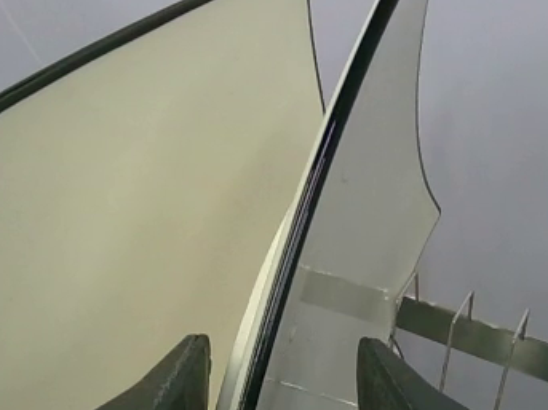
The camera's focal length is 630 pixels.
Query: Teleop check — nudging the hand 48 millimeters forward, would it still be short of the large cream plate at 61,249? (yes/no)
Result: no
Query: Does the large cream plate at 61,249 lie on the left-hand or right-hand side of the gripper?
Result: left
